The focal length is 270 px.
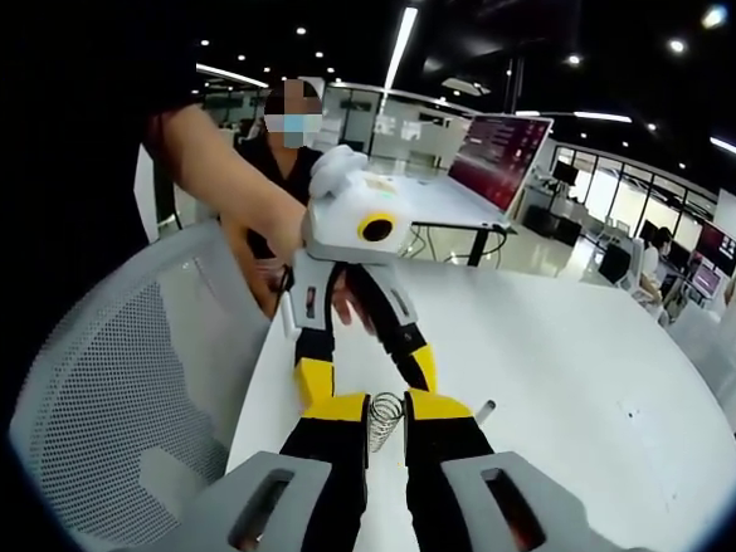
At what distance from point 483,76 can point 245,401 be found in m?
5.79

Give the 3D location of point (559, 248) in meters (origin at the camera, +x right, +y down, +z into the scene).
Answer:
(3.432, -0.506, 3.893)

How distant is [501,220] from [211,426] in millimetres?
557

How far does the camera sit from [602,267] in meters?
3.29

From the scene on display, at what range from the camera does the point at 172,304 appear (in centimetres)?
20.8

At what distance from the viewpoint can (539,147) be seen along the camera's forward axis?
38.1cm

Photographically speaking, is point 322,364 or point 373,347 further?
point 373,347

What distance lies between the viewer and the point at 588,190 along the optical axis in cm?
416.5

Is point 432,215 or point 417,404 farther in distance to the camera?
point 432,215

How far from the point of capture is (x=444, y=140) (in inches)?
198.02

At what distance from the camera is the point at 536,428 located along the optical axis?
0.819 feet

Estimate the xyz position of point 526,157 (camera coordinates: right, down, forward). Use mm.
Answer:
(306, -232, 416)

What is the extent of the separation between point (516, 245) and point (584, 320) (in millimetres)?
3482

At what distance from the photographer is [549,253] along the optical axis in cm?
351.9

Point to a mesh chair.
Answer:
(130,358)

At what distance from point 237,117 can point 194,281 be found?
5.88 metres

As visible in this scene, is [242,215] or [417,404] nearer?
[417,404]

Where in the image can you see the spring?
[386, 420]

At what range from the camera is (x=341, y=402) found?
0.10 meters
